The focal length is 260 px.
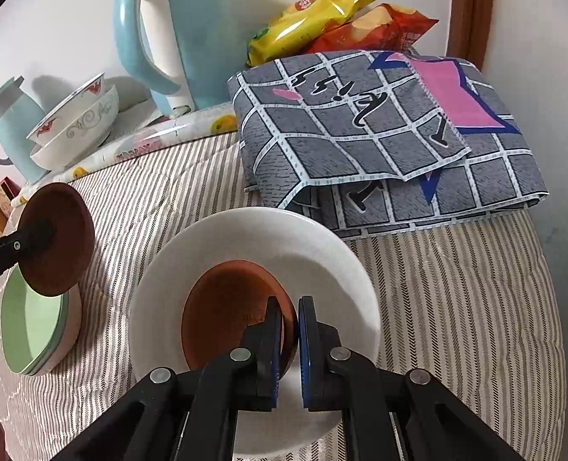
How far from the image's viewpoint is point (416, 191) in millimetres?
178

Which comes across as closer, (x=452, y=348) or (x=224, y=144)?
(x=452, y=348)

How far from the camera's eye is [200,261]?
0.454 feet

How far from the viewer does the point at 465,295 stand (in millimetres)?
144

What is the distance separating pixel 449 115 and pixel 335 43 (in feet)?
0.486

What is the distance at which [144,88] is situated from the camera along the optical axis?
0.382 m

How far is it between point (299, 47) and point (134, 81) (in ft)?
1.064

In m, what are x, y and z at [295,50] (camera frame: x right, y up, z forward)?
(0.013, 0.226, 0.265)

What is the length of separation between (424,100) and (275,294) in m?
0.197

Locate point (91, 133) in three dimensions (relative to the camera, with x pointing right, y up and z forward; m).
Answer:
(-0.287, 0.147, 0.285)

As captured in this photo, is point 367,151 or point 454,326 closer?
point 454,326

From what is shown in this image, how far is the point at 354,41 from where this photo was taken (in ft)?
0.648

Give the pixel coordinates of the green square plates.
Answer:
[30,330]

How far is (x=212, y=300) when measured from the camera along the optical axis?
130 mm

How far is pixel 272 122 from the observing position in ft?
0.526

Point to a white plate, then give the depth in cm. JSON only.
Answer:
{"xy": [318, 255], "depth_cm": 12.6}

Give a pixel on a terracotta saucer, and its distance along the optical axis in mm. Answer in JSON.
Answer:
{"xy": [231, 313], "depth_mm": 129}

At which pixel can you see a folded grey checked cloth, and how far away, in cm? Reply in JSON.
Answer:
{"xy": [389, 137], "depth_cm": 18.0}

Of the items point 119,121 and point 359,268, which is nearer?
point 359,268

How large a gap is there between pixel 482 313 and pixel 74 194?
27.9cm

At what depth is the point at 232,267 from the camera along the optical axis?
5.11 inches
